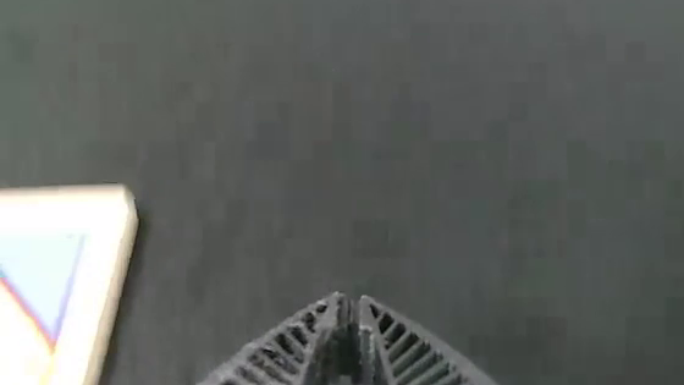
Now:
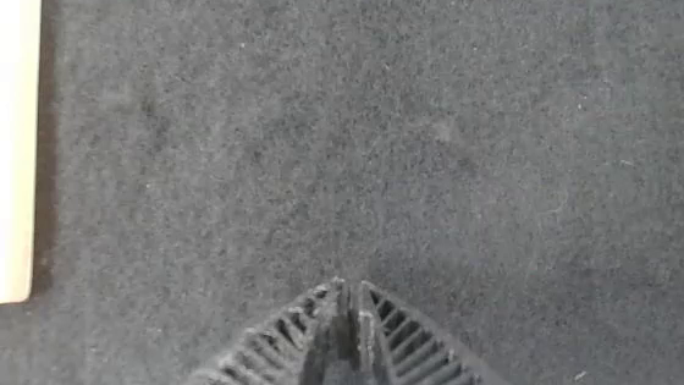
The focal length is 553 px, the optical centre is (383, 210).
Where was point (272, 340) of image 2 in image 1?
on the gripper
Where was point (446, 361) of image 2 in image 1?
on the gripper
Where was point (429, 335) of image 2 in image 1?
on the gripper
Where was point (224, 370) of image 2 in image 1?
on the gripper
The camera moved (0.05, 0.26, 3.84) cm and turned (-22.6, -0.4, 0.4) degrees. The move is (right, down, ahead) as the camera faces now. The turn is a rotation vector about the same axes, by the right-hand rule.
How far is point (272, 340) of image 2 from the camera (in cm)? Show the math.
Match in image 1: it moves with the camera, so can't triangulate
Depth: about 10.7 cm
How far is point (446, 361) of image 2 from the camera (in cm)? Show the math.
Match in image 1: it moves with the camera, so can't triangulate
Depth: about 10.4 cm
